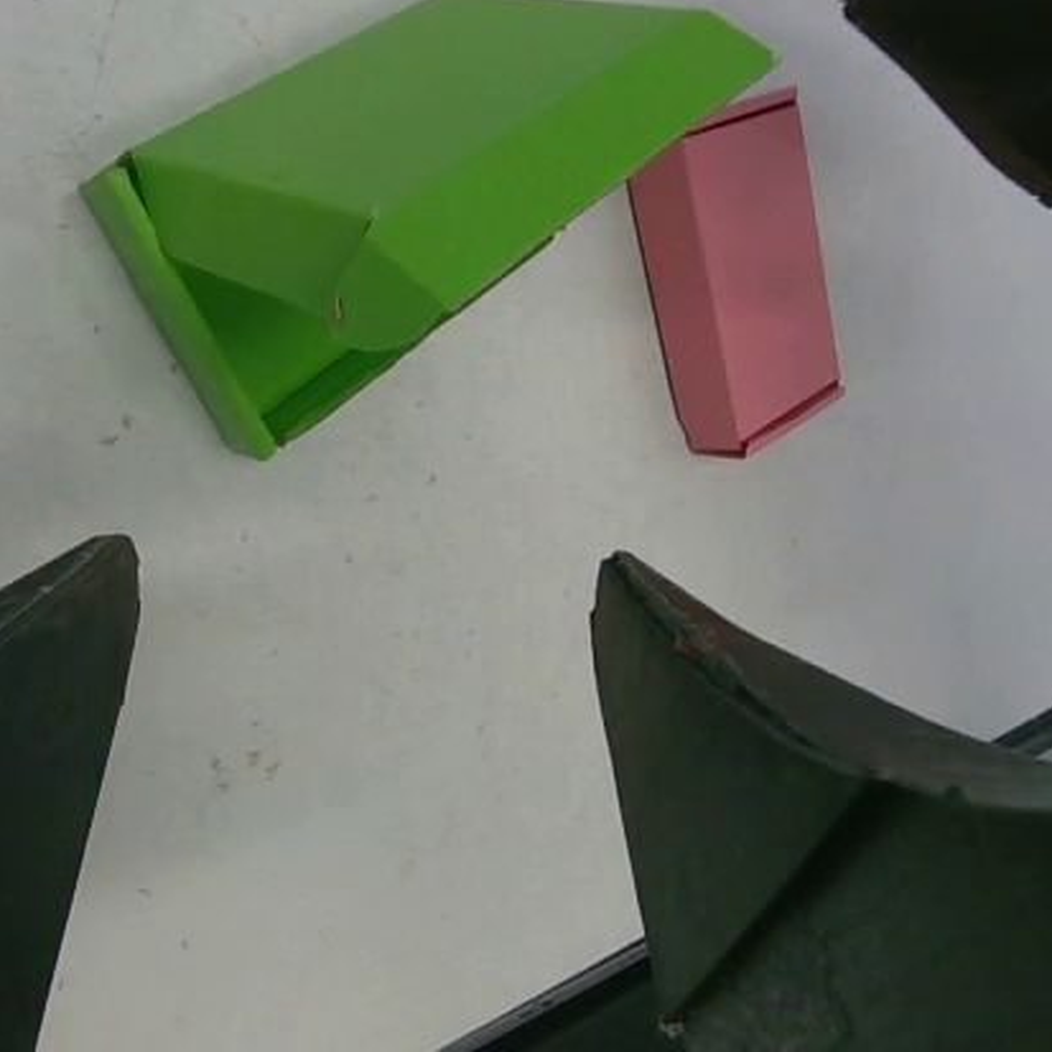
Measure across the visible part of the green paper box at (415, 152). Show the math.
Physical span ≈ 14.0 cm
Edges: (162, 330), (625, 5)
Span in pixels = √((625 − 162)² + (330 − 5)²) = 566 px
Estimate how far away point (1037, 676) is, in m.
0.636
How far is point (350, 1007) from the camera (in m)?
0.310
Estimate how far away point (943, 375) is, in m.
0.539
